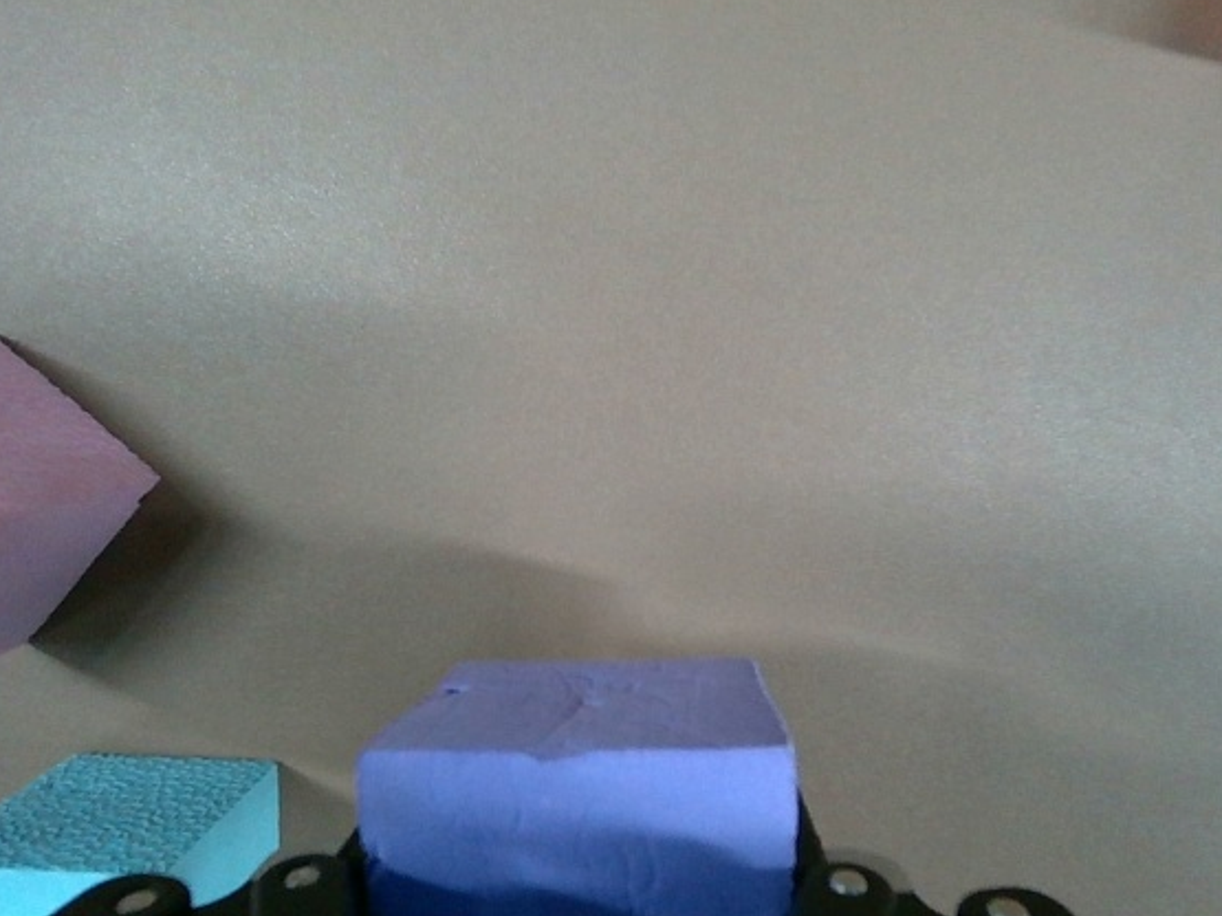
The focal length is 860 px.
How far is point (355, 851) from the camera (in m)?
0.123
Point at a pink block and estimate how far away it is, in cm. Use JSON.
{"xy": [40, 487], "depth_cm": 19.0}
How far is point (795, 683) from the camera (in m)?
0.239
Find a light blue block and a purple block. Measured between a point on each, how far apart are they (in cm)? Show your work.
Light blue block: pixel (104, 818), depth ≈ 20.8 cm
Purple block: pixel (580, 824), depth ≈ 11.3 cm
Difference across the image ≈ 13.0 cm
Depth difference = 20.8 − 11.3 = 9.5 cm
Straight-line distance = √(difference across the image² + depth difference²) = √(13.0² + 9.5²) = 16.1 cm
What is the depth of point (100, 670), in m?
0.239
